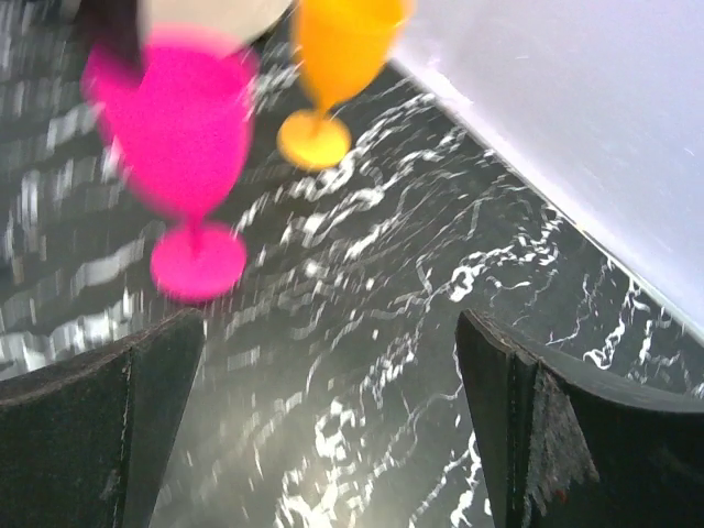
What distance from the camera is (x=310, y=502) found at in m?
0.32

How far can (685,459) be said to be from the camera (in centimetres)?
5.5

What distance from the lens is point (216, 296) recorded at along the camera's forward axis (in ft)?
1.20

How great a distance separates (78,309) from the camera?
0.33 metres

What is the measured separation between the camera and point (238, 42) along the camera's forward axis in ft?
1.57

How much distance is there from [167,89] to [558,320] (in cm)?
41.0

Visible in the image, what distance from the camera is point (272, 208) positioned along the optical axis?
0.42 metres

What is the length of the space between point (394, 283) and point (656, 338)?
0.31m

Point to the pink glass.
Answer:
(177,132)

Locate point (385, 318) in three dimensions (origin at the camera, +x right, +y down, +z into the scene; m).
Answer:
(0.030, 0.046, 0.398)

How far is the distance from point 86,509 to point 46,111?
44.0 centimetres

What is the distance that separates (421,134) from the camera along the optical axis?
515 mm

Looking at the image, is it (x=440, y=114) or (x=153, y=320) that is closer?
(x=153, y=320)

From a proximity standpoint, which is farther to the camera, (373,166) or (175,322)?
(373,166)

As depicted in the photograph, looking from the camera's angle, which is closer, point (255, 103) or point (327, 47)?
point (327, 47)

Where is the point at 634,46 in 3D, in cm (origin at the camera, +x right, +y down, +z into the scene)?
(26.9, -21.1, 40.9)

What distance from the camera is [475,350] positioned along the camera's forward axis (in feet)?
0.43

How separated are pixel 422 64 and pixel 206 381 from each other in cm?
46.6
